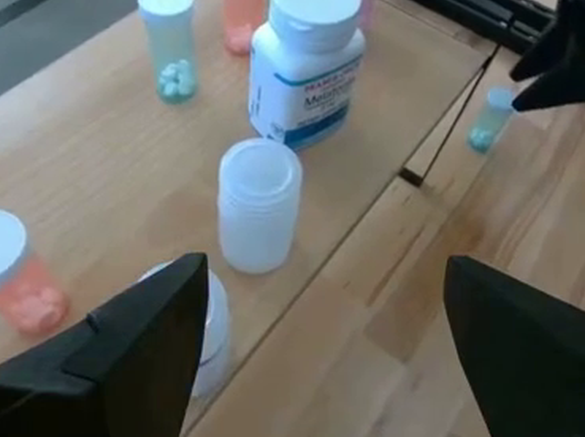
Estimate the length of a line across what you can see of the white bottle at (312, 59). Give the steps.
Real size ≈ 5.1 cm
Opposite edges: (253, 44), (356, 71)
Size in the image = sqrt((356 - 253)^2 + (71 - 44)^2) = 106 px
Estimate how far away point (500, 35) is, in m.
0.57
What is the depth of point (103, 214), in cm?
24.8
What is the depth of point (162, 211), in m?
0.25
